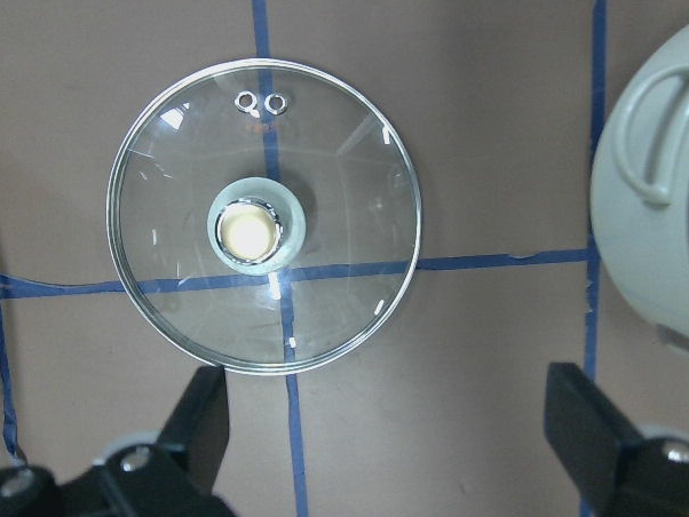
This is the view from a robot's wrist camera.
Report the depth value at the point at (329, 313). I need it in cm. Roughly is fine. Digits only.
42
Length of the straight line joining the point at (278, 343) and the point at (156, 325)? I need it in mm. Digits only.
97
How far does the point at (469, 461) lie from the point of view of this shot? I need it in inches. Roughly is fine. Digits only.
17
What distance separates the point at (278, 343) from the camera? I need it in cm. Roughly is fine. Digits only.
43
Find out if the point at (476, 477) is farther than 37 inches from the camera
No
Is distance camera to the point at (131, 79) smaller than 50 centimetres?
Yes
